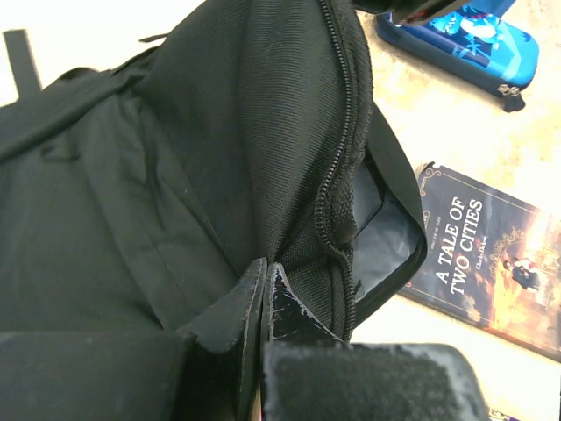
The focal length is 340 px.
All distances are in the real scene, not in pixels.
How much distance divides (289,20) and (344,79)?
0.128 ft

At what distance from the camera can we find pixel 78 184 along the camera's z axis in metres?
0.272

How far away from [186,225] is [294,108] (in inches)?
6.05

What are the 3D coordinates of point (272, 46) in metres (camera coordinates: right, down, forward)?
(-0.007, -0.077, 0.157)

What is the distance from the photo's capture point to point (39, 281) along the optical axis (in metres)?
0.249

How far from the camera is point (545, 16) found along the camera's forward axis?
0.540 metres

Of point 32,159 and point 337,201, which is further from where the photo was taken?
point 32,159

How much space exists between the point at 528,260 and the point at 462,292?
8.9 cm

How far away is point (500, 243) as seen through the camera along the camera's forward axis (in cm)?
36.0

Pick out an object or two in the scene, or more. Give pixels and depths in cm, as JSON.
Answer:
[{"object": "student bag", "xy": [158, 176], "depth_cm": 27.6}, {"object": "book", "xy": [491, 263], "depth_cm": 35.2}]

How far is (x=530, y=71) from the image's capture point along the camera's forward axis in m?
0.434

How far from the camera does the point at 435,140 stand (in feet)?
1.380

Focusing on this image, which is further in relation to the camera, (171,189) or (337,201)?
(171,189)

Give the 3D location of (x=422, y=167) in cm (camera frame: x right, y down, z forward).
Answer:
(16.0, -5.4, 40.0)

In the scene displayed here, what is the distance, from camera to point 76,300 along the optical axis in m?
0.248

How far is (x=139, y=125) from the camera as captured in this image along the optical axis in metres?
0.287

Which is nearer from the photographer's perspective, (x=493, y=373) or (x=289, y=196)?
(x=289, y=196)

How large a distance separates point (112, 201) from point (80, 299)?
0.076 metres
